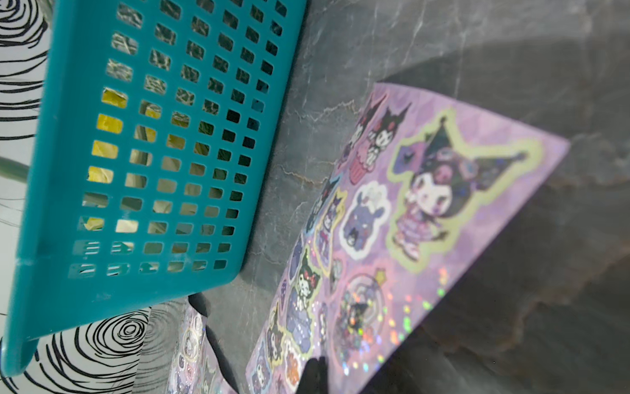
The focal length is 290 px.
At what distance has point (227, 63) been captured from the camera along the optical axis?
0.156m

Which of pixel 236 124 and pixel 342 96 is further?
pixel 236 124

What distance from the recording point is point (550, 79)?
6.9 cm

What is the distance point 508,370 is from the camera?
0.211 feet

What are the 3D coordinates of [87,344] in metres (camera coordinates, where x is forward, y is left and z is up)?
(0.526, 0.415, -0.251)

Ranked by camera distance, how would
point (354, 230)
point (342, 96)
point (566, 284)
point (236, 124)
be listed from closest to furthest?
point (566, 284) → point (354, 230) → point (342, 96) → point (236, 124)

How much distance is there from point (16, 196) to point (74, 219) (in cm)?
46.2

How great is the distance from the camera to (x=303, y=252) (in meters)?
0.126

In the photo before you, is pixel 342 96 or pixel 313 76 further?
pixel 313 76

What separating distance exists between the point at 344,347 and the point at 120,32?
0.138m

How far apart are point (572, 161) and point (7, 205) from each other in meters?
0.629

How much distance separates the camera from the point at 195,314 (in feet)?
0.851

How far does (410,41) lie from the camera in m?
0.110

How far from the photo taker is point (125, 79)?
0.405 ft

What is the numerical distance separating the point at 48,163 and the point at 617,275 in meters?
0.168

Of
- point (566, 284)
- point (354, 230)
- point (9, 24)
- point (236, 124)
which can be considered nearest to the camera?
point (566, 284)

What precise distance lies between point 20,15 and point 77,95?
447mm

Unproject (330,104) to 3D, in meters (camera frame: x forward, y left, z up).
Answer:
(0.148, -0.008, 0.044)

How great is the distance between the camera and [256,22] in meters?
0.161

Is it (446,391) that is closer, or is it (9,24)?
(446,391)

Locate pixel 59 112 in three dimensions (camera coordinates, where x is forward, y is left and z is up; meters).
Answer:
(0.107, 0.091, 0.028)

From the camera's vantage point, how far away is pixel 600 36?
6.2cm

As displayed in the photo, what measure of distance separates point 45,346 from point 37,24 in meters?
0.471
